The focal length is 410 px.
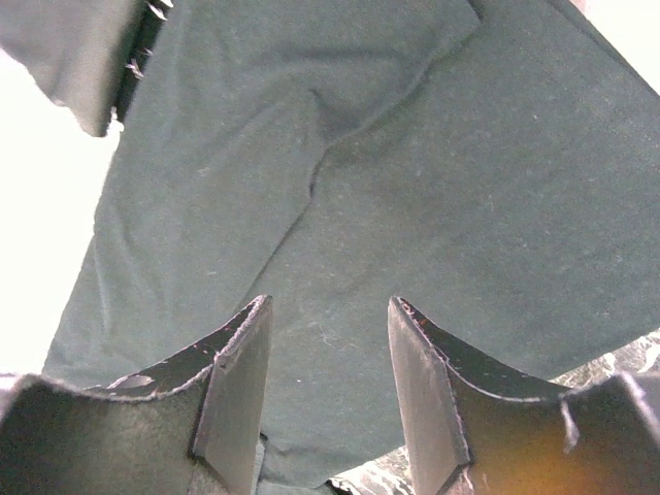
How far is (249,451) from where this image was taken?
108 millimetres

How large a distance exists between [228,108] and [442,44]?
0.492 ft

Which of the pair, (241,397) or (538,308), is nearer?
(241,397)

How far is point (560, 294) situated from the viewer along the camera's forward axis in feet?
0.802

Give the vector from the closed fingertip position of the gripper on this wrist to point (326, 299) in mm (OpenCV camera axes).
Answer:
(-4, 18, 169)

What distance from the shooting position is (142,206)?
14.06 inches

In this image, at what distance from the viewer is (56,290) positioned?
18.63 inches

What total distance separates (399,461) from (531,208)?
0.257 meters

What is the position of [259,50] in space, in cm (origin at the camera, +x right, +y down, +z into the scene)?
(-4.8, -12.9, 25.7)

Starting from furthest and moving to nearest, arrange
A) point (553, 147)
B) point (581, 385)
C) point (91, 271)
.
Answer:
1. point (91, 271)
2. point (581, 385)
3. point (553, 147)

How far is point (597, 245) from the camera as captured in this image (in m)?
0.225

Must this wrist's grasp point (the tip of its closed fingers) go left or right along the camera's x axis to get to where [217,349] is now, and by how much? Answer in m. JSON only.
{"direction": "left", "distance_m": 0.026}

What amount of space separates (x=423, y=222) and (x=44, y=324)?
1.689 ft

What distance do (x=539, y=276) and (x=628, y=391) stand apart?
9.22 inches

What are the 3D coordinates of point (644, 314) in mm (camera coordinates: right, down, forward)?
(179, 36, 231)

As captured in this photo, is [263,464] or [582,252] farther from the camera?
[263,464]

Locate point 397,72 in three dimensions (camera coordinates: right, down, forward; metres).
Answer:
(0.036, -0.103, 0.230)

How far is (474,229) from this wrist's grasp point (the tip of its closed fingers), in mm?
138

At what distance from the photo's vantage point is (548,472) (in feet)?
0.153

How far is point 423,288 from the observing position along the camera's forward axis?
11.04 inches

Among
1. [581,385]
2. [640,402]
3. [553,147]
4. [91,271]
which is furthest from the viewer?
[91,271]

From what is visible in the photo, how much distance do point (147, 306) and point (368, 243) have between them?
259 millimetres

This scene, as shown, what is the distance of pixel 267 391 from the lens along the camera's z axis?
0.394 meters

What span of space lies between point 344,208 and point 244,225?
0.290 ft

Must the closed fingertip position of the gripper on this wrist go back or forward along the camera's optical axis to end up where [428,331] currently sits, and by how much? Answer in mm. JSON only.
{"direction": "back", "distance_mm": 42}

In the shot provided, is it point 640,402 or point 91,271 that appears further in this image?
point 91,271

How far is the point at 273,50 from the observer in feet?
0.831
